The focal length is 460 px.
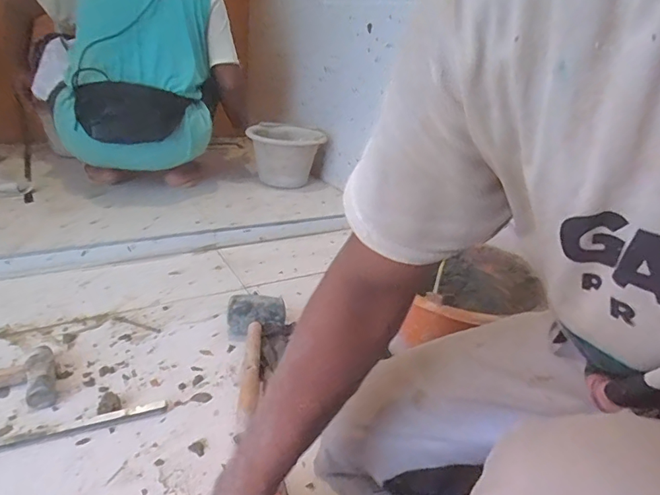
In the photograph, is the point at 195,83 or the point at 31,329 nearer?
the point at 31,329

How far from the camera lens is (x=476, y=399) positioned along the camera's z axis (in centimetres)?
46.5

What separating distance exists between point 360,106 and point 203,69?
445 millimetres

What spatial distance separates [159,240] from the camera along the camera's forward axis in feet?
3.48

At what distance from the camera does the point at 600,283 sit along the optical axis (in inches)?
9.84

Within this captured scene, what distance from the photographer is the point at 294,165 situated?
1421 mm

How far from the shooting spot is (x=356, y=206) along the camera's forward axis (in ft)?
1.15

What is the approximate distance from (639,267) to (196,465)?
560 mm

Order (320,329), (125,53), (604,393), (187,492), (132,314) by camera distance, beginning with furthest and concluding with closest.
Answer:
(125,53)
(132,314)
(187,492)
(320,329)
(604,393)

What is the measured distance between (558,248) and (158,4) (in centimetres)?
118.9

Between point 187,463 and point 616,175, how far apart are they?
0.58 metres

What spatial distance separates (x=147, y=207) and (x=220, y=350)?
553 millimetres

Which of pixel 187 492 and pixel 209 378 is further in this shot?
pixel 209 378

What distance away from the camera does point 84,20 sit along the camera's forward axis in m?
1.07

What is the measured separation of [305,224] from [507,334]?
0.77 metres

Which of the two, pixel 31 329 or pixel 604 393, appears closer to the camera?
pixel 604 393

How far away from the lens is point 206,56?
1229 mm

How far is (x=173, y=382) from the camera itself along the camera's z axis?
2.349ft

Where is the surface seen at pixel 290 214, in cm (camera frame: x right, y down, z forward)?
(-10.9, -8.9, 125.3)

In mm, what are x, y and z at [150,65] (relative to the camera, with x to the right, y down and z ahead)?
(-453, -460, 1147)

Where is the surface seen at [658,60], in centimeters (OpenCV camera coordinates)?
(12.5, -7.1, 18.1)

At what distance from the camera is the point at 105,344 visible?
77.6cm

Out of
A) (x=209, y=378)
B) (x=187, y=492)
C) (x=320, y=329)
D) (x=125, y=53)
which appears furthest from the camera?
(x=125, y=53)
